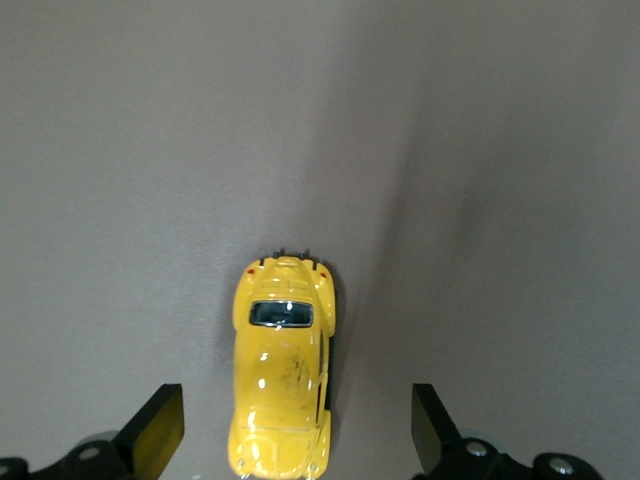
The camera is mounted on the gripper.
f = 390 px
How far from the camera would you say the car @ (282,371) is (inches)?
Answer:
Roughly 6.4 in
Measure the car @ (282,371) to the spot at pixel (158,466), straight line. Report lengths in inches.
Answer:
Roughly 2.2 in
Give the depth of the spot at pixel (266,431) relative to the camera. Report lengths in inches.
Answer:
Roughly 6.5 in
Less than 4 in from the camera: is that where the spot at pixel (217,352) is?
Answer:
No
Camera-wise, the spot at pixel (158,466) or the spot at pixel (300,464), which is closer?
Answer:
The spot at pixel (158,466)
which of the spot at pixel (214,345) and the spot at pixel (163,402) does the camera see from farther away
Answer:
The spot at pixel (214,345)
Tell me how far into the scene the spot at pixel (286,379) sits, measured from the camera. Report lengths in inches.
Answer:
Roughly 6.4 in
